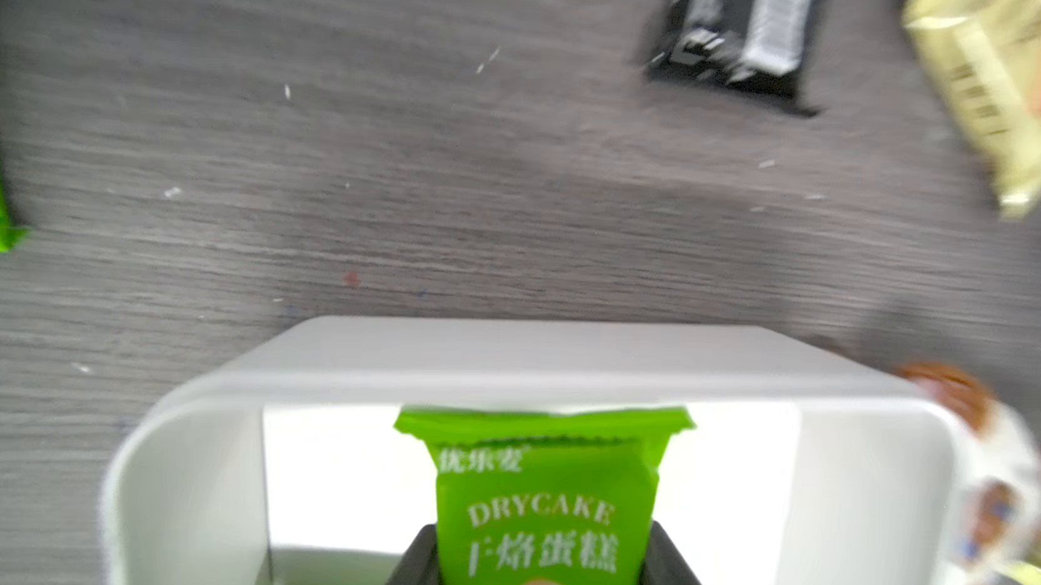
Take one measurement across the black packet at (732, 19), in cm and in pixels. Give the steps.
True span ≈ 4.4 cm
Edges: (669, 10), (817, 32)
Apparent span = √((817 − 669)² + (32 − 10)²) = 150 px
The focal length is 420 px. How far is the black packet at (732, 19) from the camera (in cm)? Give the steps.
Distance from the camera = focal length × true span / apparent span = 420 × 4.4 / 150 = 12.3 cm
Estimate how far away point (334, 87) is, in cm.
12.0
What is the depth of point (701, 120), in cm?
13.7
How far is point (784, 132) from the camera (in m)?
0.141
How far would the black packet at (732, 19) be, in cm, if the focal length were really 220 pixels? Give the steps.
Distance from the camera = focal length × true span / apparent span = 220 × 4.4 / 150 = 6.5 cm
